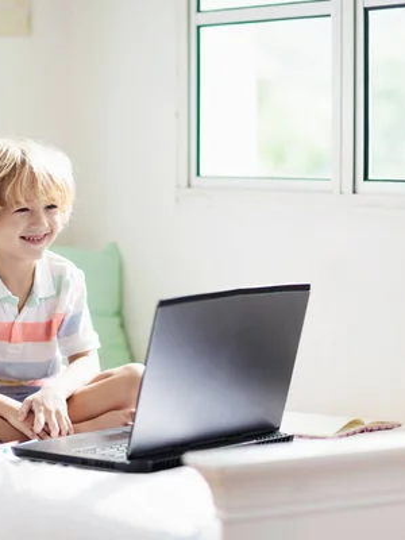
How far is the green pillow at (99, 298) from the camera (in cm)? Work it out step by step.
Edge pixels: (84, 248), (130, 362)
Physical size ~ 33.5 cm
Size in pixels = sqrt((130 - 84)**2 + (362 - 248)**2) = 123 px
Focal length ~ 1350 px
Distance from the camera = focal length * physical size / size in pixels = 1350 * 33.5 / 123 = 367.7 cm
